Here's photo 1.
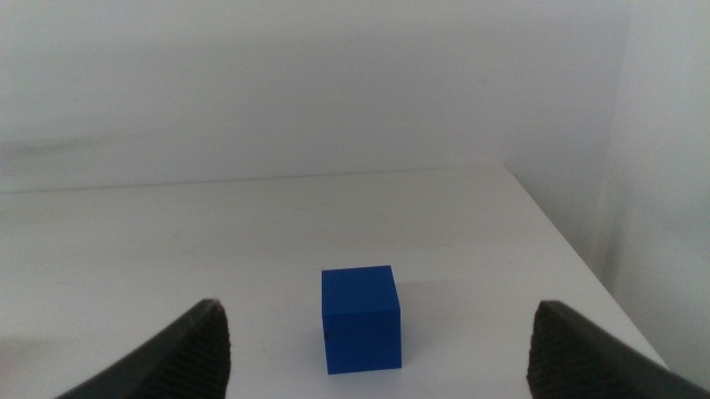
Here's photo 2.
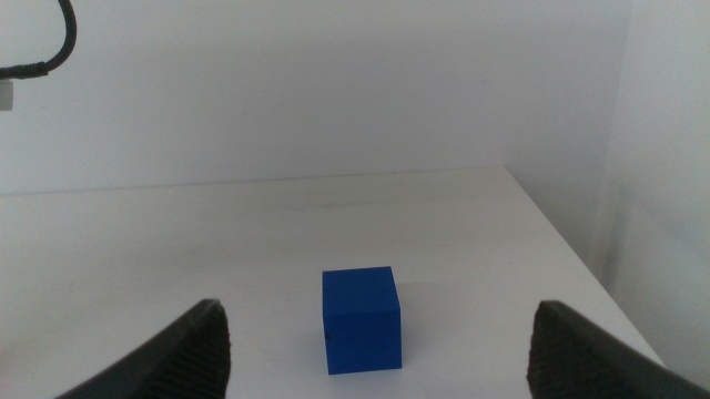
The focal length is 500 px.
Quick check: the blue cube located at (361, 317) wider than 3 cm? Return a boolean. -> True
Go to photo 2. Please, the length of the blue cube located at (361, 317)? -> ~6.9 cm
